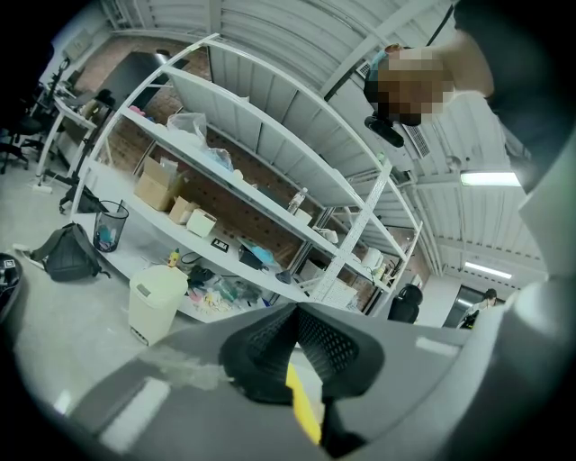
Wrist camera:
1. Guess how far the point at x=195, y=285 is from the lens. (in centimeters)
Looks like 83.9cm.
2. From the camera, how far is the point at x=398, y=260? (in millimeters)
Looks like 1791mm.
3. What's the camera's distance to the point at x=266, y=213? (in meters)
Maybe 1.283m.
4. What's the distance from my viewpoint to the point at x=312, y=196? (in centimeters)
Looks like 141.5cm.
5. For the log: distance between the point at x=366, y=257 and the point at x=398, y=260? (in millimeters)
Roughly 1062mm in a straight line.
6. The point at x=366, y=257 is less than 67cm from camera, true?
no
